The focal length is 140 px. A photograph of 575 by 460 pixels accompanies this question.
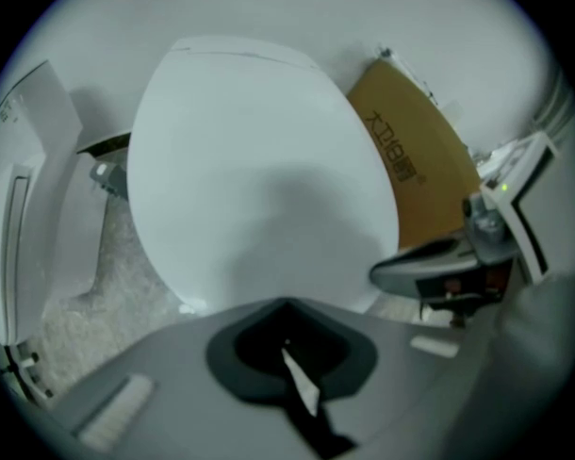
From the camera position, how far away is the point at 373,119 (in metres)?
0.456

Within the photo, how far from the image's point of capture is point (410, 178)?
0.398 meters

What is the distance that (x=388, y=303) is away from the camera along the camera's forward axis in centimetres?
68.5

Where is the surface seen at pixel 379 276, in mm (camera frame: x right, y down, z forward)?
(88, 45, 120)

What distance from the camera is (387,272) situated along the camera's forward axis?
0.110 m

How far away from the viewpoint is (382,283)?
117 mm

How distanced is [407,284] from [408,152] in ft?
1.778

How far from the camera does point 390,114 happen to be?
386 mm

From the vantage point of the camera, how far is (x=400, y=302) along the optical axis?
711mm

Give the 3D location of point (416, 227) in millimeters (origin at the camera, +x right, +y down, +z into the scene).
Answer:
(460, -8, 408)

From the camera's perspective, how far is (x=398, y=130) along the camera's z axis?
0.385 m

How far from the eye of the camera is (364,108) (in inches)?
18.76

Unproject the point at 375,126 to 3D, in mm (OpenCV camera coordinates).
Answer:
(369, -430, 460)
